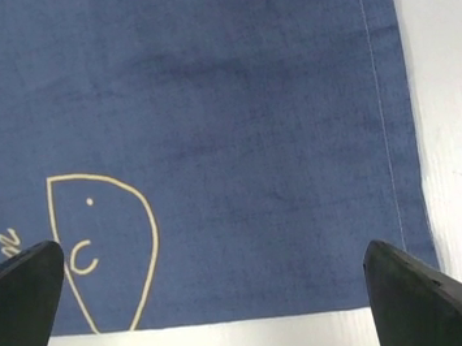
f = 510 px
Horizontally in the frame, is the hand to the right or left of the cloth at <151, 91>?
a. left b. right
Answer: b. right
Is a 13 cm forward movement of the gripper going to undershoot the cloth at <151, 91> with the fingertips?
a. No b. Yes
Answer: b. Yes
